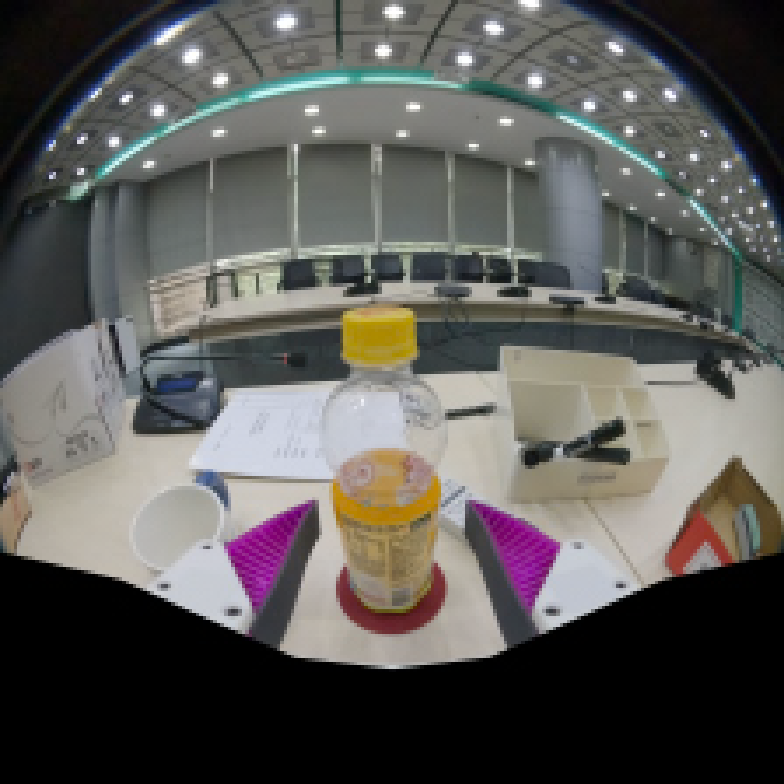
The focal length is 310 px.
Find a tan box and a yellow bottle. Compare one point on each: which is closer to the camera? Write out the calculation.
Tan box: pixel (544, 397), depth ~ 33.8 cm
Yellow bottle: pixel (383, 432), depth ~ 12.3 cm
Depths: 12.3 < 33.8
Closer: yellow bottle
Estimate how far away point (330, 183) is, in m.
4.03
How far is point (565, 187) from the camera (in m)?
2.94
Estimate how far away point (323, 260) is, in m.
4.28
